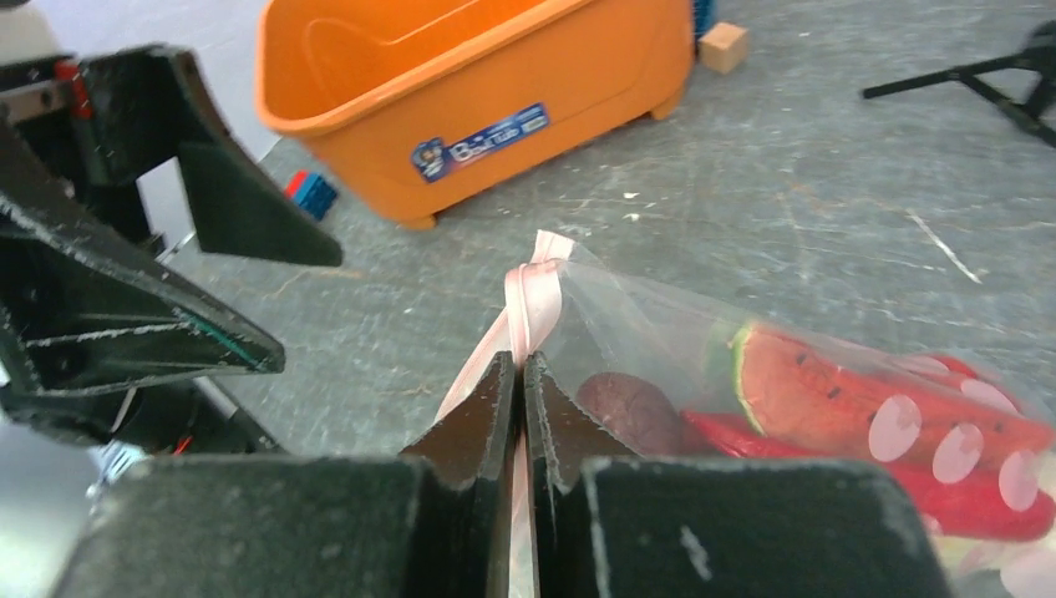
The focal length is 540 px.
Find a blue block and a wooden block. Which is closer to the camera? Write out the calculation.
Blue block: at (318, 192), depth ≈ 59.5 cm
Wooden block: at (722, 46), depth ≈ 48.7 cm
Compare the depths: 48.7 < 59.5
Answer: wooden block
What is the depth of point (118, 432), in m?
0.446
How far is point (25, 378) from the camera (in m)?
0.184
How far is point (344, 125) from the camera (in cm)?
39.4
